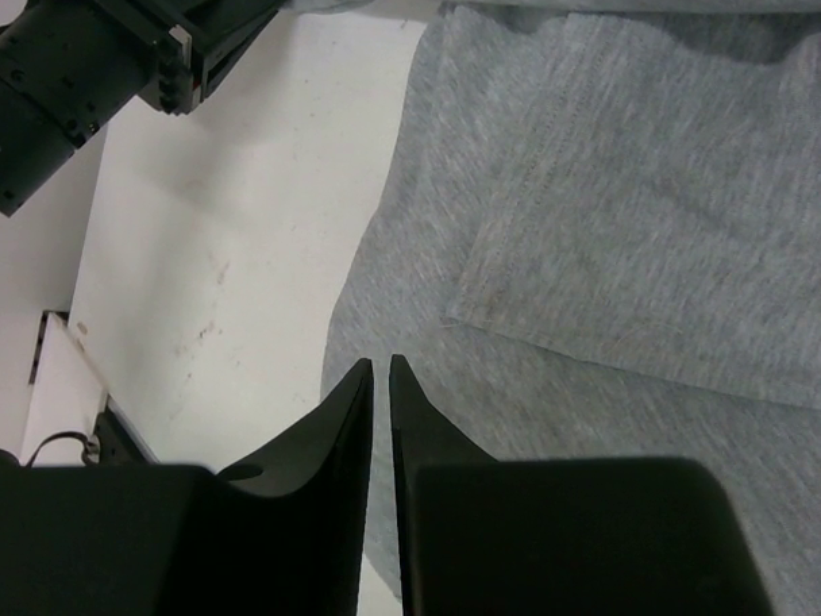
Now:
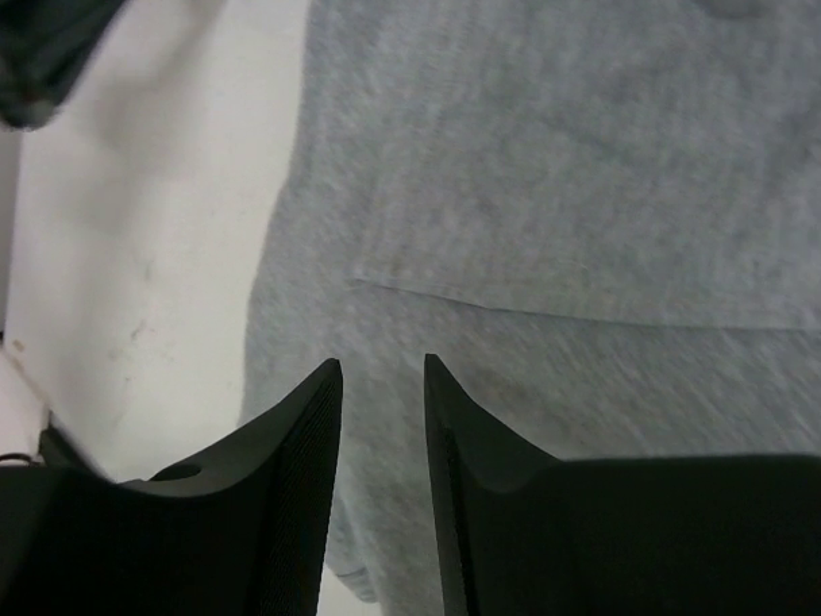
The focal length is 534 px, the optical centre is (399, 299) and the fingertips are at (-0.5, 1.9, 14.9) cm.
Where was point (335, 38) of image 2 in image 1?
[446, 83]
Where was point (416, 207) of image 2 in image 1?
[516, 255]
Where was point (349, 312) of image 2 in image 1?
[438, 348]
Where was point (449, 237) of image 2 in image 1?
[545, 288]
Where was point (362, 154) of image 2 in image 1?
[465, 198]
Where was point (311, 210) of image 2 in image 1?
[405, 243]
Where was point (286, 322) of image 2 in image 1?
[368, 346]
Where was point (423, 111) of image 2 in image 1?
[533, 166]
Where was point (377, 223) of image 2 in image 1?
[475, 267]
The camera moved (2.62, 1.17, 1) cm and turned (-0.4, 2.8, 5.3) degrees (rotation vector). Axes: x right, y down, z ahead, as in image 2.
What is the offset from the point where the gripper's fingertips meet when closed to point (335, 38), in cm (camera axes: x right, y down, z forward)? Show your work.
Same point in image 1: (446, 83)
Lens distortion: small
Without the rotation = (446, 83) rotated by (0.4, -2.8, -5.3) degrees = (400, 77)
Shift in x = 400 - 335 = 65 px
Pixels from centre = 400 - 399 = 1 px
Depth = (focal length × move right - pixels from centre × move ahead) / shift = (534 × 2.62 - 1 × 1) / 65 = (1399.08 - 1) / 65 = 1398.08 / 65 = 21.5 cm
Right of the camera = (x - centre x) × depth / focal length = (335 - 399) × 21.5 / 534 = -2.6 cm
Down from the camera = (y - centre y) × depth / focal length = (38 - 299) × 21.5 / 534 = -10.5 cm
Offset = (right, down, depth) - fingertips = (-2.6, -10.5, 21.5) - (-0.5, 1.9, 14.9) = (-2.1, -12.4, 6.6) cm
Between the fingers? no
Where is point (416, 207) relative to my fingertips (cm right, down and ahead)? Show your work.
Same point in image 1: (516, 255)
Lens distortion: small
Without the rotation = (516, 255) rotated by (0.4, -2.8, -5.3) degrees = (484, 242)
Shift in x = 484 - 416 = 68 px
Pixels from centre = 484 - 399 = 85 px
Depth = (focal length × move right - pixels from centre × move ahead) / shift = (534 × 2.62 - 85 × 1) / 68 = (1399.08 - 85) / 68 = 1314.08 / 68 = 19.3 cm
Right of the camera = (x - centre x) × depth / focal length = (416 - 399) × 19.3 / 534 = 0.6 cm
Down from the camera = (y - centre y) × depth / focal length = (207 - 299) × 19.3 / 534 = -3.3 cm
Offset = (right, down, depth) - fingertips = (0.6, -3.3, 19.3) - (-0.5, 1.9, 14.9) = (1.1, -5.2, 4.4) cm
Between the fingers? no
